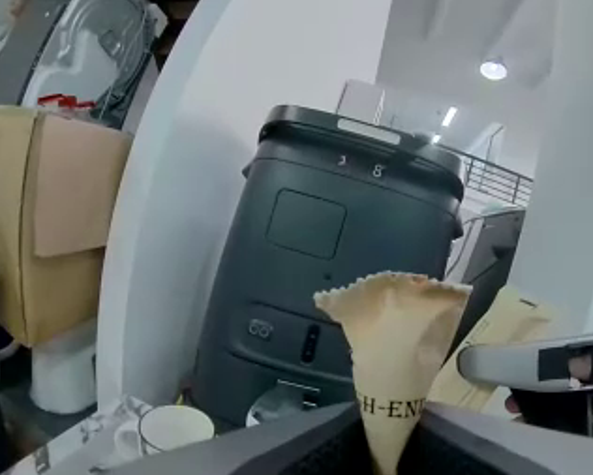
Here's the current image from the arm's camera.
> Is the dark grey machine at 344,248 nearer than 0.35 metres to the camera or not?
No
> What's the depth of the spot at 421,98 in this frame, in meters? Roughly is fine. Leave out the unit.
4.93
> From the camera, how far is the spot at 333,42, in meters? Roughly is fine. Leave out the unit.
1.38
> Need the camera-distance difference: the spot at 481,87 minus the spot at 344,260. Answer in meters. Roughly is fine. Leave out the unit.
3.75
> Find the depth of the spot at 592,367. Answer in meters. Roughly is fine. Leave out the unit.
0.09
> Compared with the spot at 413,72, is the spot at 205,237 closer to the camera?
Yes
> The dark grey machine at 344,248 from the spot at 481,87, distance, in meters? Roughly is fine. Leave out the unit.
5.80
